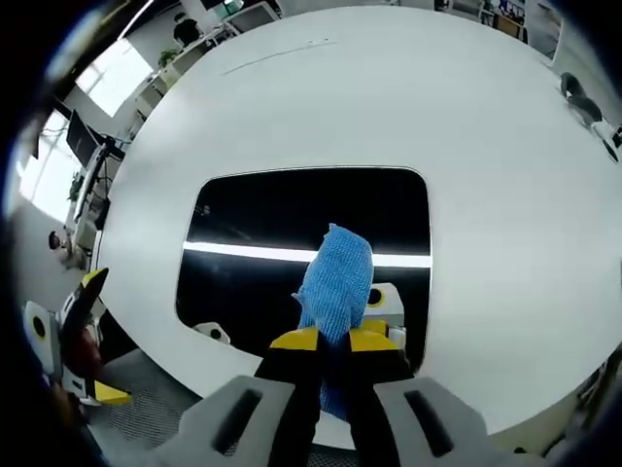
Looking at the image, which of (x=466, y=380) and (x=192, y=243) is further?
(x=192, y=243)

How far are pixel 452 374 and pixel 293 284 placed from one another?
0.141m

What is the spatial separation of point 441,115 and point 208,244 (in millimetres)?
278

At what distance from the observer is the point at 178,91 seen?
433 millimetres

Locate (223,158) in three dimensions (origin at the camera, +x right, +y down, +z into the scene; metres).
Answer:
(-0.122, -0.096, 0.217)

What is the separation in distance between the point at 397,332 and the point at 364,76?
29.6cm

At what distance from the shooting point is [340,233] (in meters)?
0.120

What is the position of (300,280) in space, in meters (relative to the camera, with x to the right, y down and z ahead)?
(-0.016, 0.032, 0.145)

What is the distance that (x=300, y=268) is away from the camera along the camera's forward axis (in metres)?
0.148

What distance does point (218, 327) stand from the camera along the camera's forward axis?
0.492 feet

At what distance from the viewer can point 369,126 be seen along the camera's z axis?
18.0 centimetres

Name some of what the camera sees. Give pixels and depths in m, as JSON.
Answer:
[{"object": "blue cleaning cloth", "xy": [335, 282], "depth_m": 0.109}]

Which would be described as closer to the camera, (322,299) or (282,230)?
(322,299)

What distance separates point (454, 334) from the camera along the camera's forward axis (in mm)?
112

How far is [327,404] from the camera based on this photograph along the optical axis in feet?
0.274

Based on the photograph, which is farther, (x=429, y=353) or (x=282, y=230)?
(x=282, y=230)

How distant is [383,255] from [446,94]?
22.4cm

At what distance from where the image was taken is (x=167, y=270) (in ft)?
0.621
